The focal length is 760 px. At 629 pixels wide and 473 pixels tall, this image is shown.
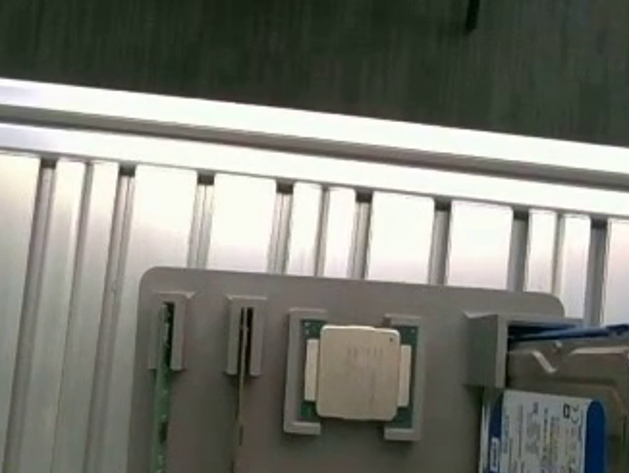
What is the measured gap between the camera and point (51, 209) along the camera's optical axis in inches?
14.57

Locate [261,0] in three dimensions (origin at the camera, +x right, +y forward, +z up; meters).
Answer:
(-0.091, 1.300, 0.387)

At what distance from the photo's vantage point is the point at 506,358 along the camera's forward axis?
344 mm

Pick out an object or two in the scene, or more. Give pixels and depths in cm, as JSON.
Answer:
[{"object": "ram", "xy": [163, 460], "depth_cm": 34.6}]

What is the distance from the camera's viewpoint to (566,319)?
359mm

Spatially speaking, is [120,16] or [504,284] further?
[120,16]

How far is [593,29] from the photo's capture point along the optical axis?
1.390 meters

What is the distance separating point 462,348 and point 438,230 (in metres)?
0.061

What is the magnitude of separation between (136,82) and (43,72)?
0.151 m

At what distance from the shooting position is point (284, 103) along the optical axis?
1274mm

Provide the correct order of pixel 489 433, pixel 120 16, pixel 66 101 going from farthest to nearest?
pixel 120 16, pixel 66 101, pixel 489 433

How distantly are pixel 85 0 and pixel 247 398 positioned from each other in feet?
3.489

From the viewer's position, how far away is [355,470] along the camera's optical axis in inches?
14.20

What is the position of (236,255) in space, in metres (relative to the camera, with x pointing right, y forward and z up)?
(-0.039, 0.377, -0.010)

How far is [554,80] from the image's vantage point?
4.464 feet

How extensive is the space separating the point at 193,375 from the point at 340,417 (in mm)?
72

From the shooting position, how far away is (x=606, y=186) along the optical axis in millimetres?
420

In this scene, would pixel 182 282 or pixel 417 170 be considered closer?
pixel 182 282
